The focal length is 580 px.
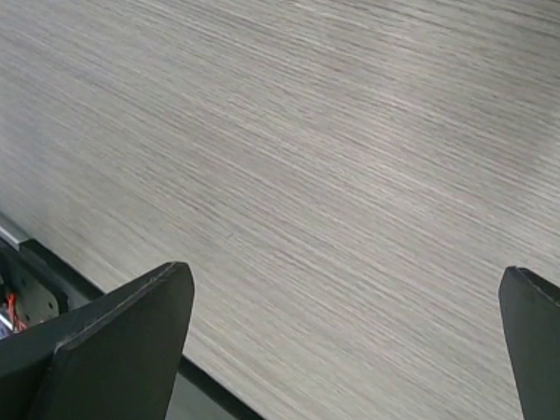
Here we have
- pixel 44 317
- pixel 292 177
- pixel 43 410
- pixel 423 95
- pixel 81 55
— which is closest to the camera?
pixel 43 410

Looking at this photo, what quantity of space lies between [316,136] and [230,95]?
54 millimetres

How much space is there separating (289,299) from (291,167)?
0.08 meters

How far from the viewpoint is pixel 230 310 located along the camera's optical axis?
351mm

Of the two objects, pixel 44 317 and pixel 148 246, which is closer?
pixel 148 246

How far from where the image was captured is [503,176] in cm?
20.8

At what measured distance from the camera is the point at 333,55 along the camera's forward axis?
24.1 cm

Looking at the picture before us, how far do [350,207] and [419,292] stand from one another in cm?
4.9

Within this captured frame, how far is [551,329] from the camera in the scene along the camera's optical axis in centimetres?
10.5

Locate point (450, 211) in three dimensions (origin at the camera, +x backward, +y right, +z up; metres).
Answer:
(-0.228, 0.069, -0.001)

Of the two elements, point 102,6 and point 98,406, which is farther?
point 102,6

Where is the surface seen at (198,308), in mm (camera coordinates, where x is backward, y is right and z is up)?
(-374, -50, -62)

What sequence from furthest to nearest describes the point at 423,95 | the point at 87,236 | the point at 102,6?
the point at 87,236 > the point at 102,6 > the point at 423,95

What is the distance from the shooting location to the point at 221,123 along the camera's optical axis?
0.30 meters

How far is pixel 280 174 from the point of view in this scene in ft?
0.94

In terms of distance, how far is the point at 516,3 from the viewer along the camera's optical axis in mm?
184

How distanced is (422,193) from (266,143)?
86mm

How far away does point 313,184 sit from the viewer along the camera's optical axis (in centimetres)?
27.3

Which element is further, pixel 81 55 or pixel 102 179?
pixel 102 179

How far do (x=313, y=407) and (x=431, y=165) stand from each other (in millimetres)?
172

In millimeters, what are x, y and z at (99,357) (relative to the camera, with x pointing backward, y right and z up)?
(-101, -30, -25)

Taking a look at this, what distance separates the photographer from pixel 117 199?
1.290 ft

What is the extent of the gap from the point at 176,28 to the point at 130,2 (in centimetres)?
3.7
